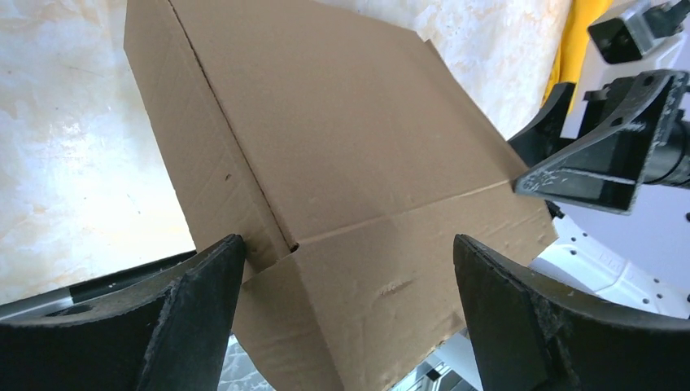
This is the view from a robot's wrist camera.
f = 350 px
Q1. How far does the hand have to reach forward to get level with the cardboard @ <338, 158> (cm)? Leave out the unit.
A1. 3.9

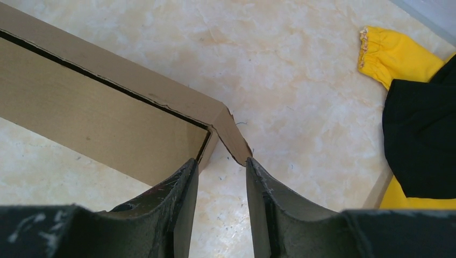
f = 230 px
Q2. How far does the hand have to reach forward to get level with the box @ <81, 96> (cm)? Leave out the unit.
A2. 5.9

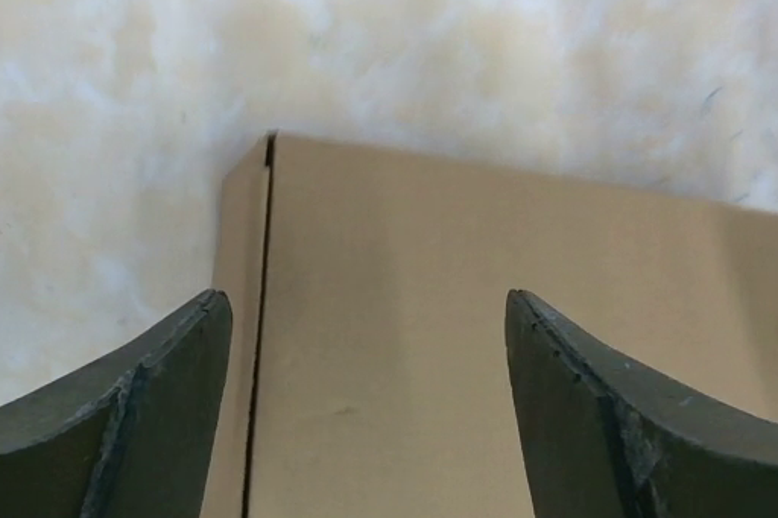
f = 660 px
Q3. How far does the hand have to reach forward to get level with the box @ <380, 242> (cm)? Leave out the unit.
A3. 5.2

